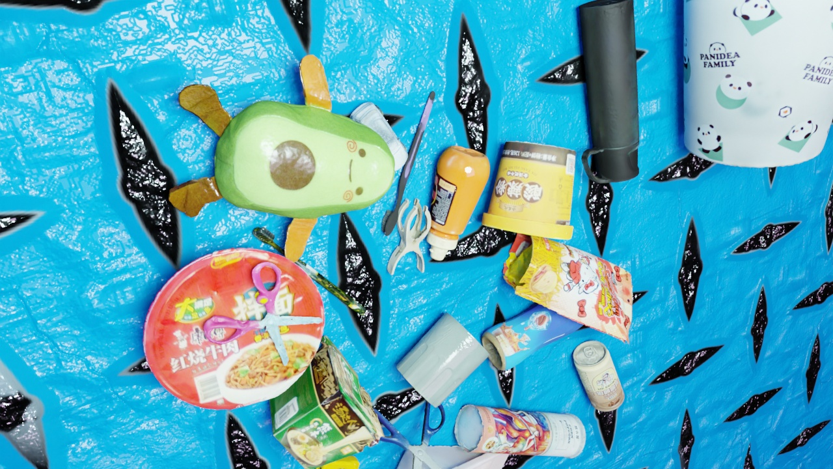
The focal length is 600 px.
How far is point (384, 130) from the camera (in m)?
0.690
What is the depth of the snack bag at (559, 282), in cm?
86.4
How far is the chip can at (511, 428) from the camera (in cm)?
93.9
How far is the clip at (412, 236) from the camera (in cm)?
76.8
